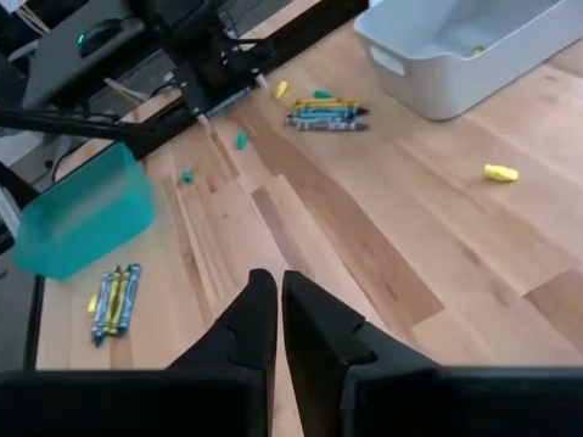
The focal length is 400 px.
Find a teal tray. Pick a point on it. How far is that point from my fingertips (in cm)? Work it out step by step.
Where the fingertips would meet: at (282, 286), depth ≈ 10.9 cm
Teal tray: at (57, 220), depth ≈ 59.9 cm
Forward = object depth - fingertip depth = 59.9 - 10.9 = 49.0 cm
Right of the fingertips ≈ -29.5 cm
Down from the fingertips ≈ -1.6 cm
Total distance = √(forward² + right² + down²) = √(49.0² + (-29.5)² + (-1.6)²) = 57.2 cm
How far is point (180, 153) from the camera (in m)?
0.591
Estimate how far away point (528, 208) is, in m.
0.300
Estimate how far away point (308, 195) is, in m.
0.418
